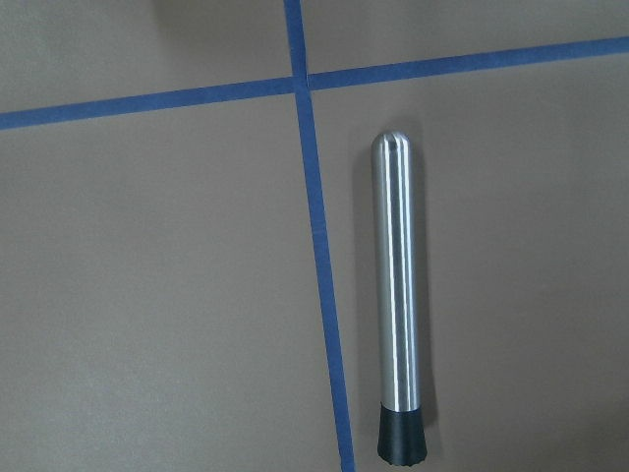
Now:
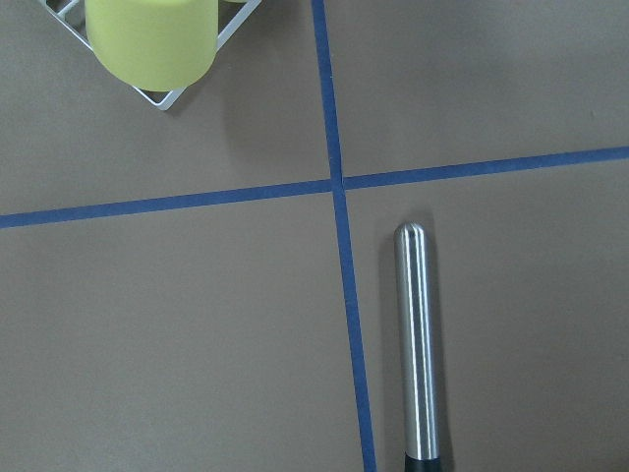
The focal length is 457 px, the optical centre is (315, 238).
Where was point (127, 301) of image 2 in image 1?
[49, 232]
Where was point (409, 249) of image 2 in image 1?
[389, 165]
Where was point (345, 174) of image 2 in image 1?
[310, 70]
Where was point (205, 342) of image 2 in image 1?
[146, 279]
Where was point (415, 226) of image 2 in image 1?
[397, 136]
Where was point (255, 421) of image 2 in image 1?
[208, 368]
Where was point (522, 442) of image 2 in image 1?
[516, 390]
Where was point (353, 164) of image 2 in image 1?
[320, 57]
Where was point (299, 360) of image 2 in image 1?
[258, 299]
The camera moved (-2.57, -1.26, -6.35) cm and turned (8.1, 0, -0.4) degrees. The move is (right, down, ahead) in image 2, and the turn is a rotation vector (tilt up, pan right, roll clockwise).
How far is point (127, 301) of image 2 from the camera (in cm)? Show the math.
Same point in image 1: (49, 232)
Lens distortion: small
Without the rotation = (49, 232) rotated by (-8.1, 0, 0.4) degrees = (47, 295)
Parallax in x = 47 - 127 = -80 px
Pixels from centre = 47 - 315 = -268 px
Depth = (focal length * move right - pixels from centre * move ahead) / parallax = (457 * (-2.57) - (-268) * (-6.35)) / (-80) = (-1174.49 - 1701.8) / (-80) = -2876.29 / (-80) = 36.0 cm
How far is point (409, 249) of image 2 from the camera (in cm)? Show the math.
Same point in image 1: (389, 165)
Lens distortion: small
Without the rotation = (389, 165) rotated by (-8.1, 0, 0.4) degrees = (388, 231)
Parallax in x = 388 - 409 = -21 px
Pixels from centre = 388 - 315 = 73 px
Depth = (focal length * move right - pixels from centre * move ahead) / parallax = (457 * (-2.57) - 73 * (-6.35)) / (-21) = (-1174.49 - (-463.55)) / (-21) = -710.94 / (-21) = 33.9 cm
